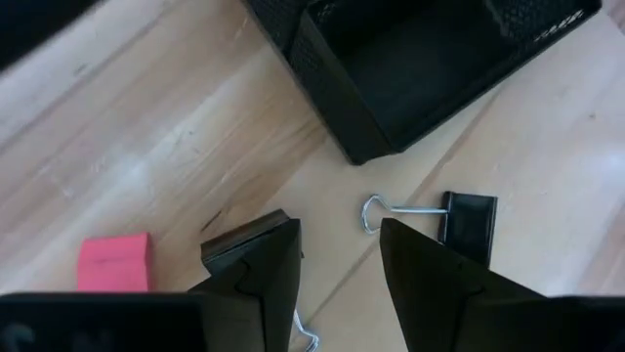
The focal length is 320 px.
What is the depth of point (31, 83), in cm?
10.7
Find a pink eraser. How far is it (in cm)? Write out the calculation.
Position in the image: (113, 259)
Edges: (78, 262), (148, 262)
Apparent size = 148 - 78 = 70 px
Real size ≈ 2.3 cm
Distance from the camera = focal length · real size / apparent size = 320 · 2.3 / 70 = 10.5 cm
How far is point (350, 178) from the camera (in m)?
0.130
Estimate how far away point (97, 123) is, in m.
0.111
